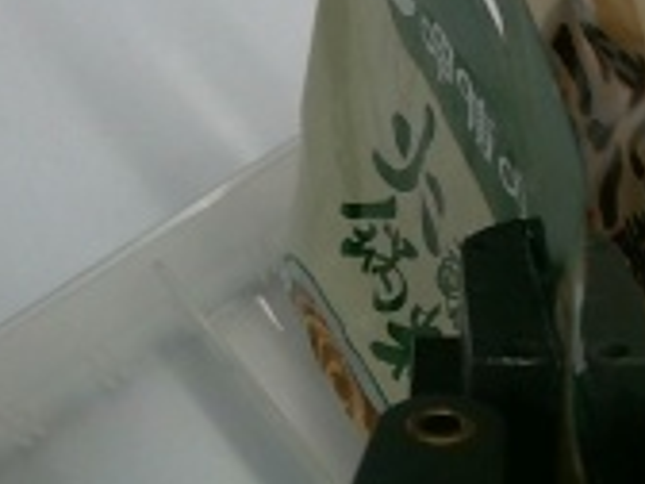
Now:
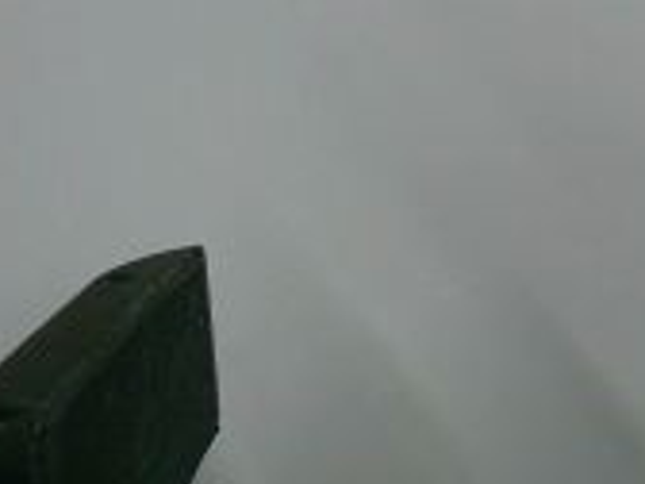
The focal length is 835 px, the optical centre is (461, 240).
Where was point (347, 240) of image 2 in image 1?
out of view
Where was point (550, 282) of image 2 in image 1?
out of view
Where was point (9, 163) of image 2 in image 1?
out of view
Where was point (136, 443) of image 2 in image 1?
on the gripper
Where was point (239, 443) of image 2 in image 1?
out of view
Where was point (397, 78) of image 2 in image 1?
out of view
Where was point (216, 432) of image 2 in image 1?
out of view
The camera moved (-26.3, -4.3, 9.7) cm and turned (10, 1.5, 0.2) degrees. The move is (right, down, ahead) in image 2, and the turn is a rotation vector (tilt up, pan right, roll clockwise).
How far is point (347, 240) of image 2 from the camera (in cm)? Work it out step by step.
Match in image 1: out of view, so can't triangulate
Estimated depth: about 13.5 cm
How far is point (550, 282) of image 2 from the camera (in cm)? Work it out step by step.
Match in image 1: out of view, so can't triangulate
Estimated depth: about 14.1 cm
